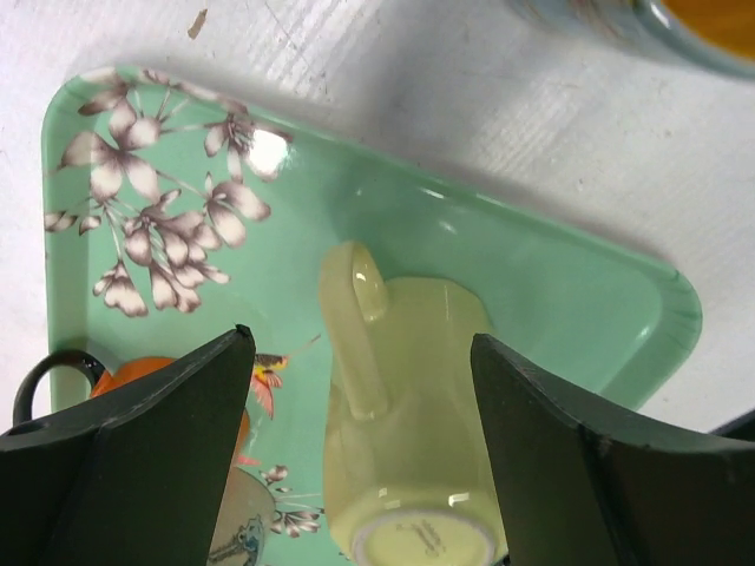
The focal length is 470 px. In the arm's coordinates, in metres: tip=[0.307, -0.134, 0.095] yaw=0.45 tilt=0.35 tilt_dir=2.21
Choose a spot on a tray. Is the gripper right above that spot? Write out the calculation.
Tray: at (197, 206)
Going straight down, the gripper lands at: (373, 267)
Gap right in the image ≈ -0.084 m
Gap up in the image ≈ 0.014 m
Image right, in the arm's axes = (cos(yaw), sin(yaw)) = (cos(0.45), sin(0.45)) = (0.900, 0.435)
Image up, in the arm's axes = (-sin(yaw), cos(yaw)) = (-0.435, 0.900)
Move = gap right × image right + gap up × image up = -0.084 × (0.900, 0.435) + 0.014 × (-0.435, 0.900) = (-0.082, -0.024) m
Goal = tip + move = (0.307, -0.134) + (-0.082, -0.024) = (0.225, -0.158) m
Length of the move = √((-0.082)² + (-0.024)²) = 0.085 m
Lined up (within 0.02 m)? 0.085 ≥ 0.02, so no
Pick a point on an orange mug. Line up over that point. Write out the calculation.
Orange mug: at (106, 377)
Going straight down, the gripper lands at: (373, 267)
Gap right in the image ≈ -0.151 m
Gap up in the image ≈ -0.082 m
Image right, in the arm's axes = (cos(yaw), sin(yaw)) = (cos(0.45), sin(0.45)) = (0.900, 0.435)
Image up, in the arm's axes = (-sin(yaw), cos(yaw)) = (-0.435, 0.900)
Move = gap right × image right + gap up × image up = -0.151 × (0.900, 0.435) + (-0.082) × (-0.435, 0.900) = (-0.100, -0.139) m
Goal = tip + move = (0.307, -0.134) + (-0.100, -0.139) = (0.207, -0.273) m
Length of the move = √((-0.100)² + (-0.139)²) = 0.171 m
Lined up to begin with (within 0.02 m)? 0.171 ≥ 0.02, so no
